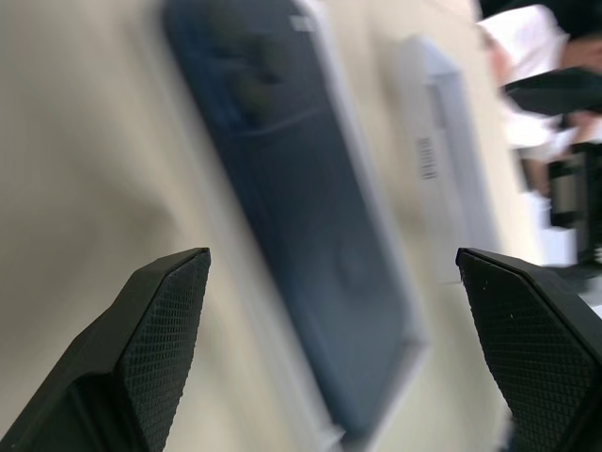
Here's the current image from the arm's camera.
Is pixel x=239, y=414 set back farther from the camera than pixel x=84, y=212?
a. Yes b. No
-> a.
Which is more close to camera, pixel x=254, y=358 or pixel x=498, y=292?
a. pixel x=498, y=292 b. pixel x=254, y=358
-> a.
What's the depth of pixel x=172, y=233 in this frame?
a. 71 millimeters b. 112 millimeters
-> b.
Does pixel x=18, y=205 lie beyond 36 millimeters of the camera?
a. No b. Yes
-> b.
What's the range from the camera to pixel x=469, y=35?
a. 483 millimeters b. 903 millimeters c. 3160 millimeters d. 1689 millimeters
-> a.
Taking depth into account, what's the distance between pixel x=172, y=233 and pixel x=254, y=358?
a. 50 millimeters b. 24 millimeters
-> a.
How far is pixel x=18, y=205 from pixel x=469, y=35?
a. 238 millimeters b. 156 millimeters c. 363 millimeters d. 552 millimeters
-> d.
I'm wondering how far pixel x=84, y=212 is from pixel x=498, y=292.
a. 101 millimeters b. 70 millimeters c. 145 millimeters
-> a.
